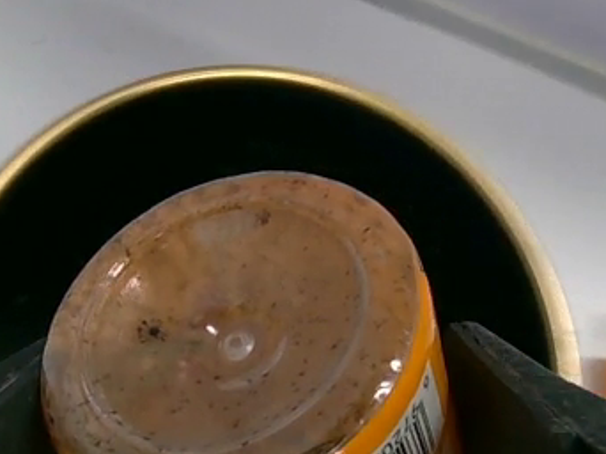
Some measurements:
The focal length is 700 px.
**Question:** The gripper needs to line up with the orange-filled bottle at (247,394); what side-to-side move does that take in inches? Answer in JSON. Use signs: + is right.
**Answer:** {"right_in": -0.1}

